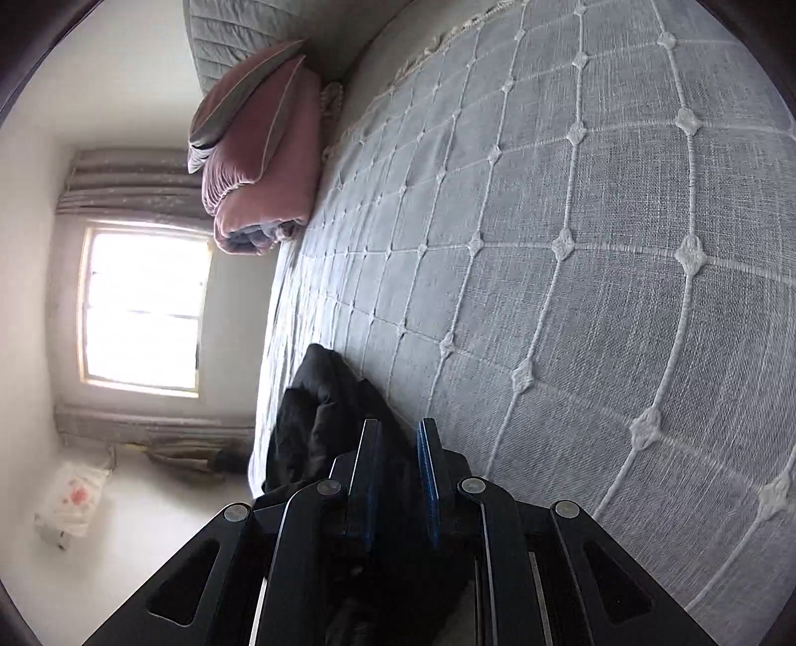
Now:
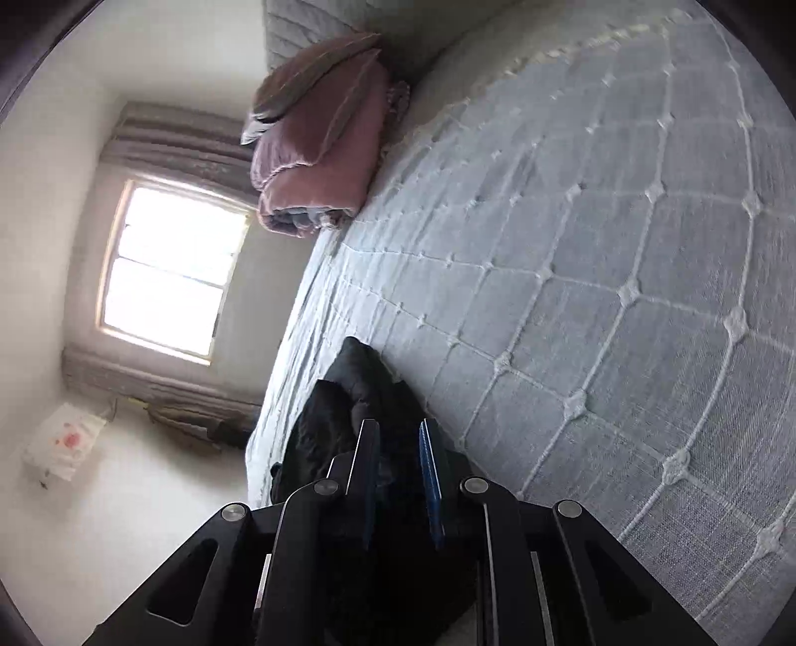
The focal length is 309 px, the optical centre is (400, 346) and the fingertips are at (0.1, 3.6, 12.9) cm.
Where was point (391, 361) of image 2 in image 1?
[353, 361]
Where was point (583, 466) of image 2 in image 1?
[542, 441]
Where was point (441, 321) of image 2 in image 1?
[389, 313]
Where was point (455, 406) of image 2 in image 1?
[412, 395]
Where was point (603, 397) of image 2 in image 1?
[550, 363]
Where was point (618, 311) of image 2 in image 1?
[553, 267]
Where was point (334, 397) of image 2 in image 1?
[303, 403]
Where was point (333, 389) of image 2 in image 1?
[301, 395]
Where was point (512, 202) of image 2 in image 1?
[438, 180]
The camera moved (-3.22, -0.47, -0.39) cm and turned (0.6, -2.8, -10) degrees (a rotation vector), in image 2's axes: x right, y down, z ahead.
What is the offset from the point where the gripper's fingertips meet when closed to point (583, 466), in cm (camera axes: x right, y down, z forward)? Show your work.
Match in image 1: (542, 441)
Lens distortion: too large to triangulate
Estimated depth ≈ 13.9 cm
Right of the camera ≈ 10.1 cm
Down from the camera ≈ 6.7 cm
Offset = (right, down, depth) − fingertips = (10.1, 6.7, 13.9) − (0.1, 3.6, 12.9) = (10.0, 3.1, 1.0) cm
Would the fingertips close on that exact spot? no
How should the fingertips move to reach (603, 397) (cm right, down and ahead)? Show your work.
Match in image 1: (550, 363)
Lens distortion: too large to triangulate
Estimated depth ≈ 14.2 cm
Right of the camera ≈ 11.2 cm
Down from the camera ≈ 2.9 cm
Offset = (right, down, depth) − fingertips = (11.2, 2.9, 14.2) − (0.1, 3.6, 12.9) = (11.1, -0.7, 1.3) cm
Would the fingertips close on that exact spot? no
